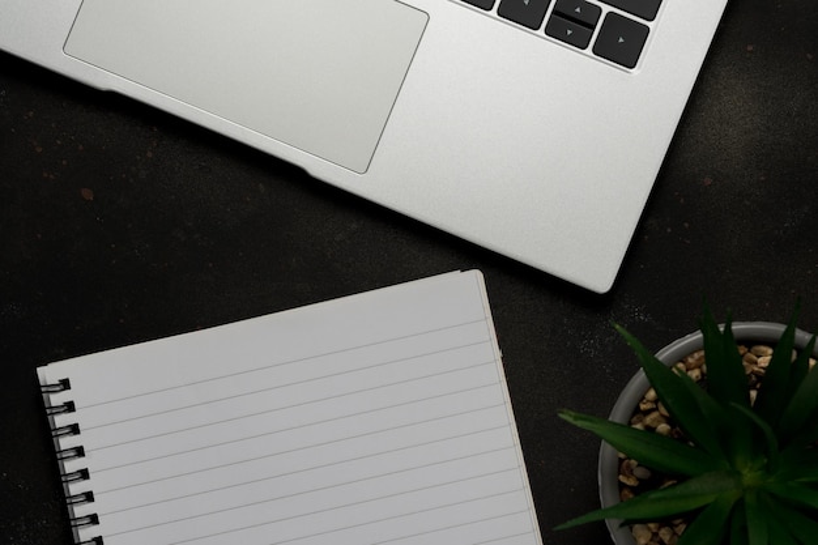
Operator: gripper aperture needed for the laptop key @ (621, 39)?
Robot: around 1.7 centimeters
Operator: I'm trying to tell which is farther from the camera, the laptop key @ (621, 39) or the green succulent leaf @ (667, 499).
Robot: the laptop key
